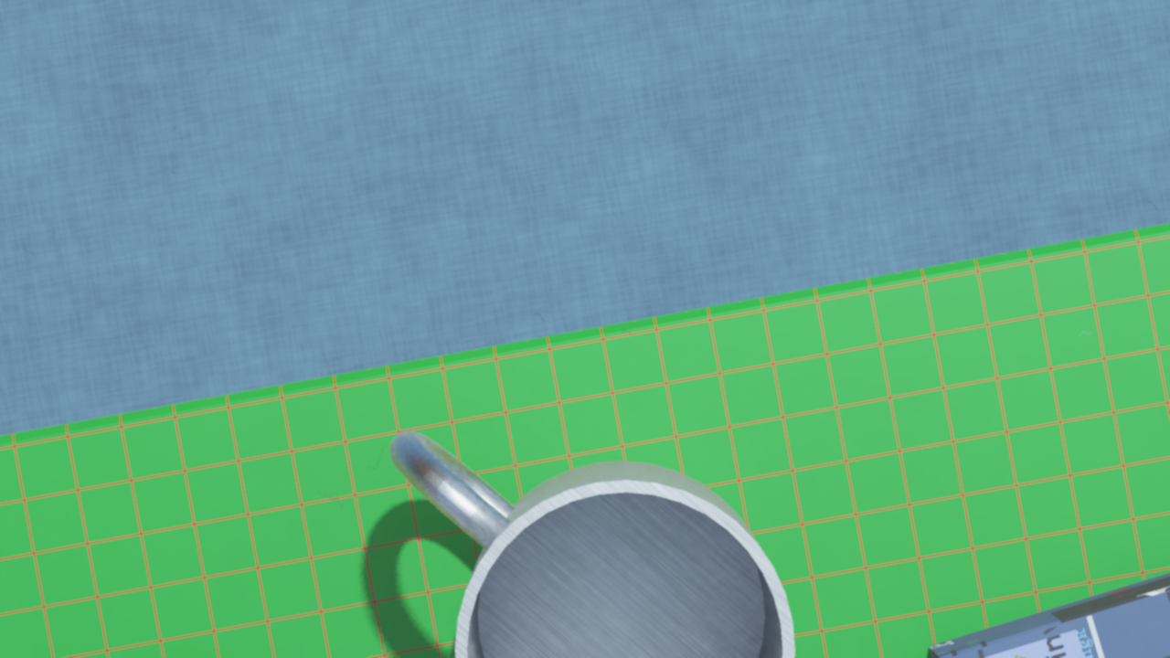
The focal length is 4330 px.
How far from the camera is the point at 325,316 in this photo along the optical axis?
212.2 centimetres

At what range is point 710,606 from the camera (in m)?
1.200

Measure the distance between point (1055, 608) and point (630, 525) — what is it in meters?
0.120

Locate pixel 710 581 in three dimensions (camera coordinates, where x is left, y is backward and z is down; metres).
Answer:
(-0.035, -1.200, 0.070)

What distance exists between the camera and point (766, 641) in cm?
117.9

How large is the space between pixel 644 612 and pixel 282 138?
0.952 meters

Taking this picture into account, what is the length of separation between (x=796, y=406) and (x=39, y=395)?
0.976 meters

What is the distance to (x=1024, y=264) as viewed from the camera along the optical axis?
1.203 metres

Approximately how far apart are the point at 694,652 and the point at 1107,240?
0.162 metres

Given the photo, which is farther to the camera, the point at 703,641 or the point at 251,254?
the point at 251,254

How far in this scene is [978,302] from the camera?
47.35 inches

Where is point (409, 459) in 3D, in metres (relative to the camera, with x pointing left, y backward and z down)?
(0.045, -1.116, 0.034)

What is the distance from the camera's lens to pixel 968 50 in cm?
212.1

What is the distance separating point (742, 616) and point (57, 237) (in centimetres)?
97.8

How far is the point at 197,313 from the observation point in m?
2.122

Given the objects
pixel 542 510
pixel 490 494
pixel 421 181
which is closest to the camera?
pixel 542 510

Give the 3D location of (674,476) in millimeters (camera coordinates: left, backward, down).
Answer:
(-24, -1160, 40)

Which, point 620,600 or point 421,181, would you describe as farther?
point 421,181

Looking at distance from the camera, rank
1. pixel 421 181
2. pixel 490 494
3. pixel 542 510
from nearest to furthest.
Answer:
pixel 542 510
pixel 490 494
pixel 421 181

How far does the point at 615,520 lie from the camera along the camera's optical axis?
1.199 metres

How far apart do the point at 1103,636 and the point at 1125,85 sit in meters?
0.983

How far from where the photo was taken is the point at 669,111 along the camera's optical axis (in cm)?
212.1

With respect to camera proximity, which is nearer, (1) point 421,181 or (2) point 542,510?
(2) point 542,510
